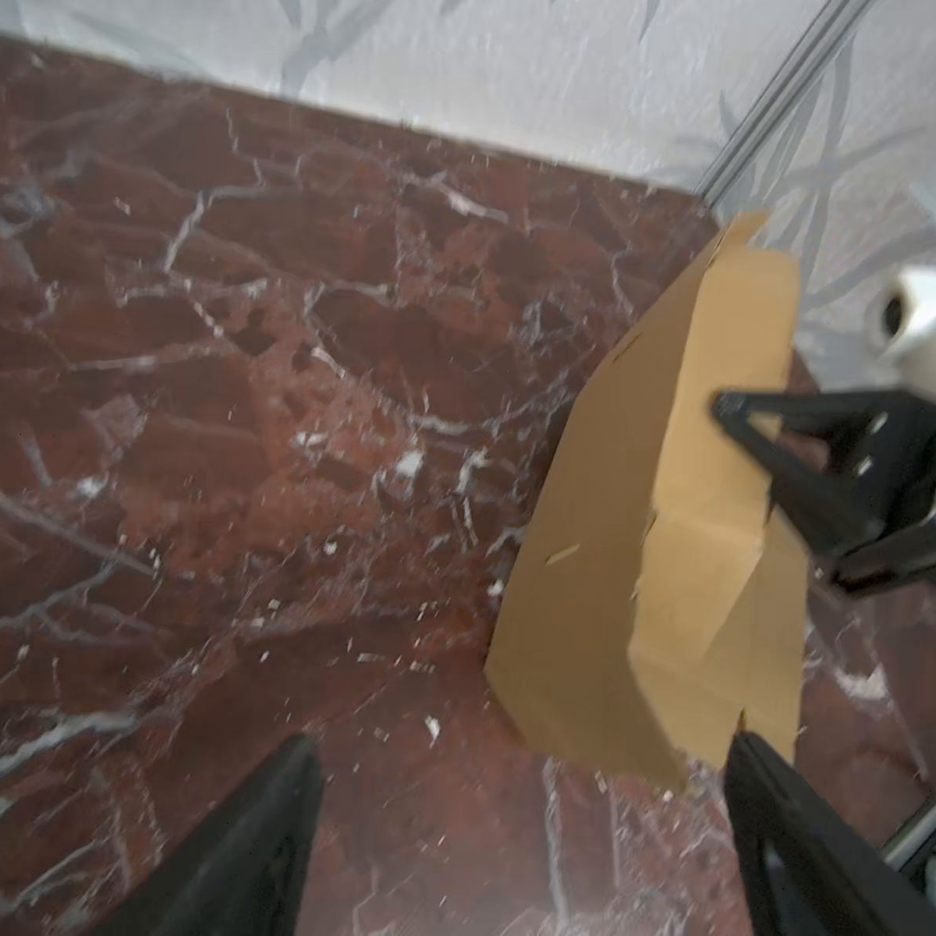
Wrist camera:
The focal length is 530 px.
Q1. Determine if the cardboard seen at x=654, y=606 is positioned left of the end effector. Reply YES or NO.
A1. NO

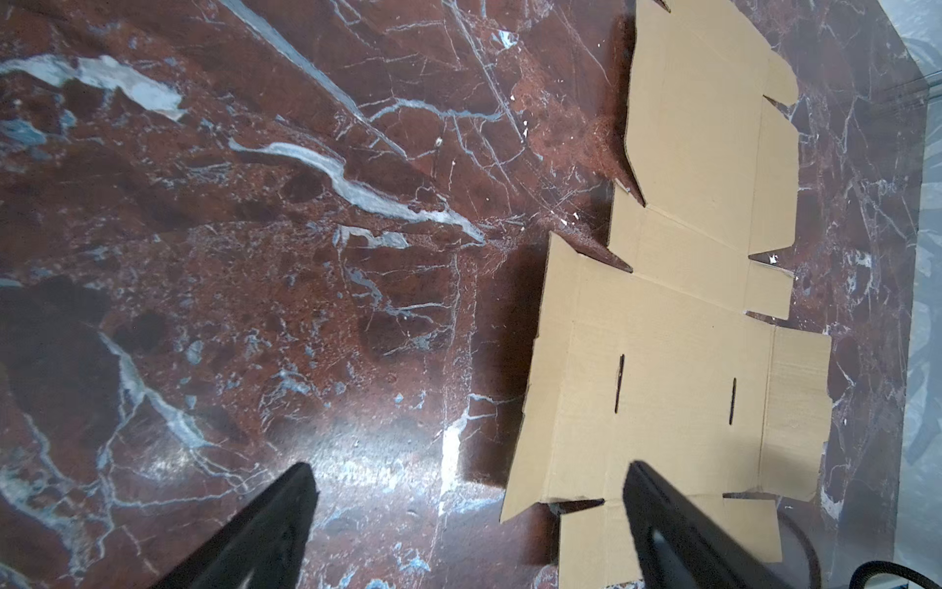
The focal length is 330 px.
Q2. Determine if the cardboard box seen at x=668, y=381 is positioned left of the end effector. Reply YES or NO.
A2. NO

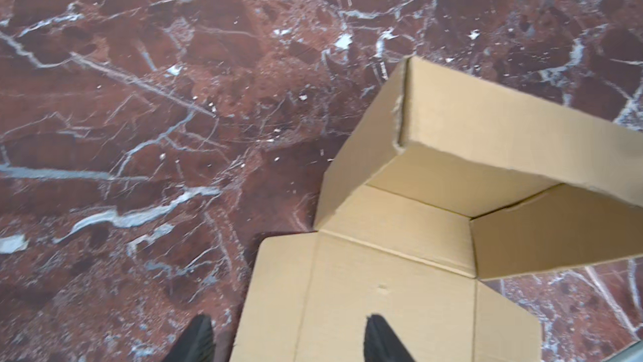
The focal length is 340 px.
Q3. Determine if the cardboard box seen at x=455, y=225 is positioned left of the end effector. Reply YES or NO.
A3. NO

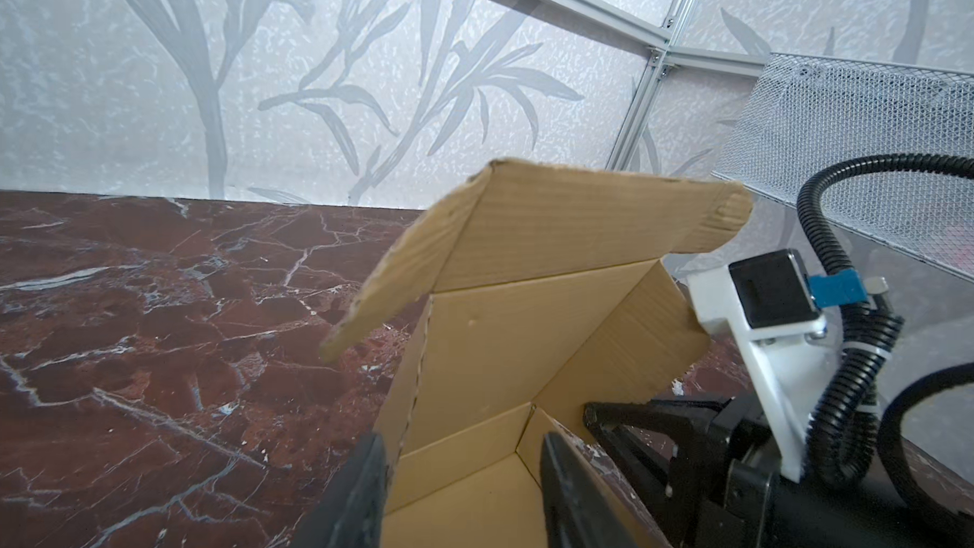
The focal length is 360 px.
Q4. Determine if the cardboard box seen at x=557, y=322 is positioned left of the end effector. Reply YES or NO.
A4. NO

